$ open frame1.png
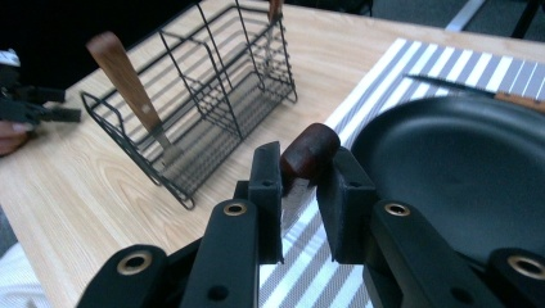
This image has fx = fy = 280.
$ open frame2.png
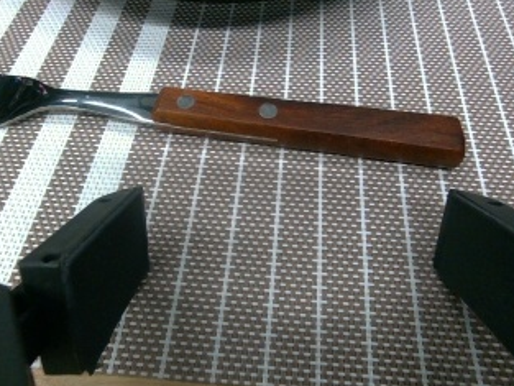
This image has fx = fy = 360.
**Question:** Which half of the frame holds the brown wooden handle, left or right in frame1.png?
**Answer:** Left.

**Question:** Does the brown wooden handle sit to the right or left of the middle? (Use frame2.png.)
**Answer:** Right.

